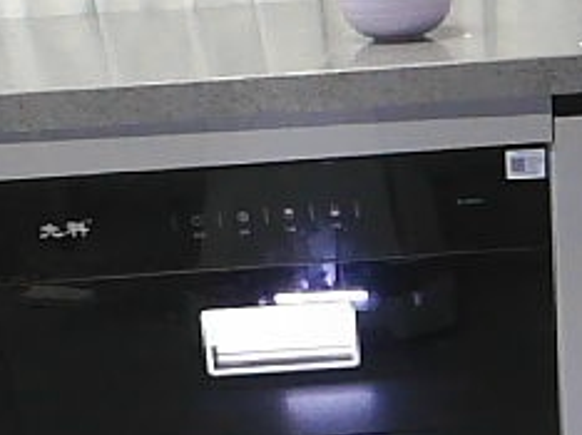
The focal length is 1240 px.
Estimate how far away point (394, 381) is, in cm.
134.3
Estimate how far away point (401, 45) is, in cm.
131.6
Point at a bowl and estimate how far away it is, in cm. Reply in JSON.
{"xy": [389, 8], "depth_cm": 130.4}
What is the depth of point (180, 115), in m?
1.212
